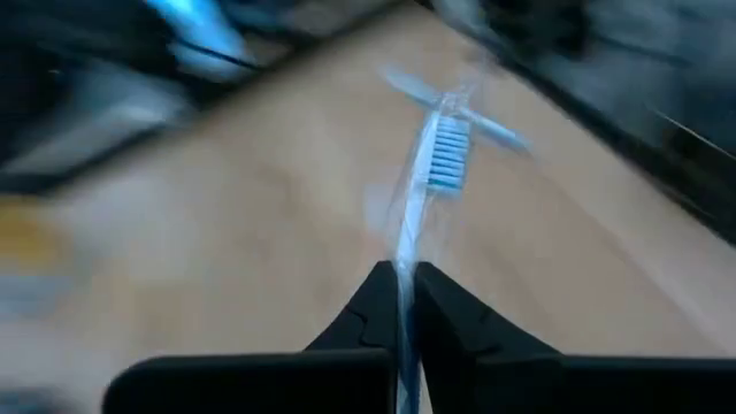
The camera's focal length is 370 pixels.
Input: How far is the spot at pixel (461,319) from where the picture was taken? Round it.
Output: In camera coordinates, the spot at pixel (461,319) has a depth of 7 centimeters.
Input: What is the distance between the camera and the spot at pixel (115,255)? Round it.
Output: From the viewpoint of this photo, the spot at pixel (115,255) is 39 centimeters away.
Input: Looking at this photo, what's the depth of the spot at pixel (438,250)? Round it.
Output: From the viewpoint of this photo, the spot at pixel (438,250) is 26 centimeters away.
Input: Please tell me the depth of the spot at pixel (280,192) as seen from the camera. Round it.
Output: Seen from the camera, the spot at pixel (280,192) lies at a depth of 36 centimeters.
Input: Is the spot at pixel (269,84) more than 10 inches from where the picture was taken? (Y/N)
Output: Y
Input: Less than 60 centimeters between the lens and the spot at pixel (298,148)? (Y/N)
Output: Y
